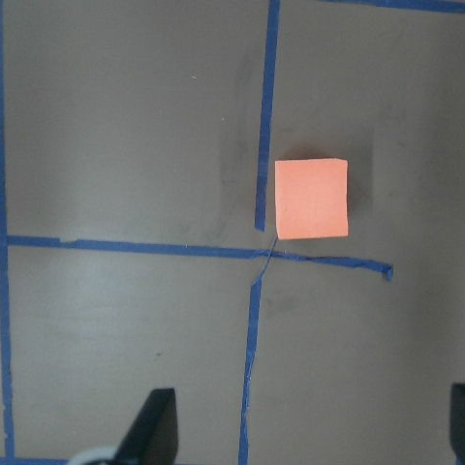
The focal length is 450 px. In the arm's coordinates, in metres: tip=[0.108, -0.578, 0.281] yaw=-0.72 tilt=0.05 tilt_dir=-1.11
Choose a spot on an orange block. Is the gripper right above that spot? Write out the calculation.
Orange block: pixel (310, 186)
Spot straight below the gripper: (277, 257)
Error right in the image ≈ 0.026 m
Error up in the image ≈ 0.071 m
Image right, in the arm's axes = (cos(yaw), sin(yaw)) = (cos(-0.72), sin(-0.72)) = (0.752, -0.659)
Image up, in the arm's axes = (-sin(yaw), cos(yaw)) = (0.659, 0.752)
Move = error right * image right + error up * image up = 0.026 * (0.752, -0.659) + 0.071 * (0.659, 0.752) = (0.066, 0.036) m
New position = tip + move = (0.108, -0.578) + (0.066, 0.036) = (0.174, -0.542) m
Distance to move = sqrt(0.066^2 + 0.036^2) = 0.075 m
Lined up (within 0.02 m)? 0.075 >= 0.02, so no
